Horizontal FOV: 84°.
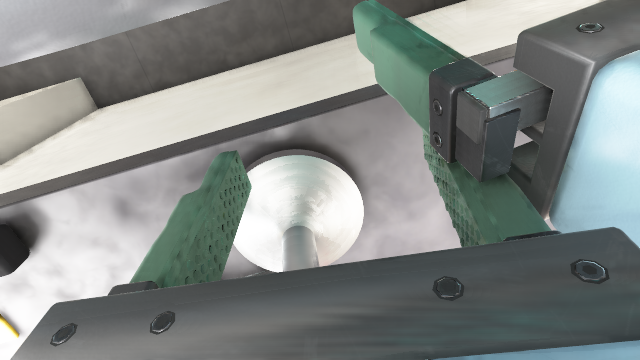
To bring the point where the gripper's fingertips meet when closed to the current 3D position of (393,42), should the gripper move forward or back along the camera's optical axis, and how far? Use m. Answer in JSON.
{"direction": "back", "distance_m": 0.035}

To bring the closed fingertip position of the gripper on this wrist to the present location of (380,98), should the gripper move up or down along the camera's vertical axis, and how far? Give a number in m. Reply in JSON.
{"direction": "up", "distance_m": 0.052}

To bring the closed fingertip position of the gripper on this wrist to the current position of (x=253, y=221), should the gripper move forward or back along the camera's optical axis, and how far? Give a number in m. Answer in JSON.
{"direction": "forward", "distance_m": 0.117}

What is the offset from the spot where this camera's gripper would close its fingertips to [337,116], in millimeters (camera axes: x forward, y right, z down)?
(129, 9, -38)

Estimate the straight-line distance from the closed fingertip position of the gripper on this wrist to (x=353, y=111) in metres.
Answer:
0.14

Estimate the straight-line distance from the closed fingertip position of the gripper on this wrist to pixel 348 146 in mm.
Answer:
144

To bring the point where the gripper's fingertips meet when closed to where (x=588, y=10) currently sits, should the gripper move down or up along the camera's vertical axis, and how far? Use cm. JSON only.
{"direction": "up", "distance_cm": 2.6}

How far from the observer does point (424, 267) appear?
0.203 feet

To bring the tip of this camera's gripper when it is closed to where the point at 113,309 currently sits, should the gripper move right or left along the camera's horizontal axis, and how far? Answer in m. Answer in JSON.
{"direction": "left", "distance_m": 0.045}

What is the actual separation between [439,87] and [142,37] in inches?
45.55

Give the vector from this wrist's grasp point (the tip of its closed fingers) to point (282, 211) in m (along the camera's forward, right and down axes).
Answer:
(0.111, -0.032, 0.035)

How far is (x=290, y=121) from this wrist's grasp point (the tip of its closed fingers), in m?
0.14

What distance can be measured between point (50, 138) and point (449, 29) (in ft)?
3.06

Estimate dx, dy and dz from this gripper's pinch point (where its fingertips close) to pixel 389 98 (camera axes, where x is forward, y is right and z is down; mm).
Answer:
(128, 50, -52)

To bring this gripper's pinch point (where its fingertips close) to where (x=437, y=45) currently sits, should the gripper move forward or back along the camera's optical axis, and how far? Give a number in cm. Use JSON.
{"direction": "back", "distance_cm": 4.2}

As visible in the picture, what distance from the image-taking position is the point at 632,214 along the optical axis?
0.07 m

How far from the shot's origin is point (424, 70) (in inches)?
3.96

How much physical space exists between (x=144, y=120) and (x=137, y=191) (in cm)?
50.5

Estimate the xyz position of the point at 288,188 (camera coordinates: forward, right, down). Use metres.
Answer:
(0.261, -0.023, 0.006)

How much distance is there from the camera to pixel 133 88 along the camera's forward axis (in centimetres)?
109.2
